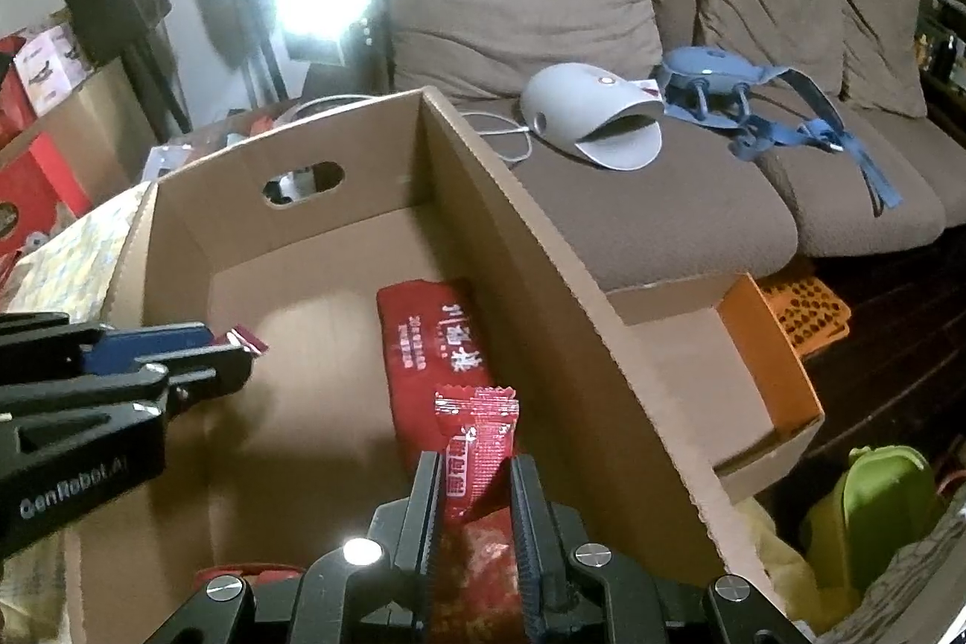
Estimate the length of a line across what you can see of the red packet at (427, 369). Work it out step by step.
True size ≈ 6.0 cm
Endpoints: (387, 377), (483, 360)
Size in the image = √((483 − 387)² + (377 − 360)²) = 97 px
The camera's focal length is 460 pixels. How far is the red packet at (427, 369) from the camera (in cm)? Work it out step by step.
Distance = focal length × true size ÷ size in the image = 460 × 6.0 ÷ 97 = 28.5 cm
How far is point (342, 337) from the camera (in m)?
0.31
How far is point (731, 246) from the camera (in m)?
0.55
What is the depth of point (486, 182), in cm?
23.9
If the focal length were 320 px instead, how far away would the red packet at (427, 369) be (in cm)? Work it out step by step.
Distance = focal length × true size ÷ size in the image = 320 × 6.0 ÷ 97 = 19.8 cm
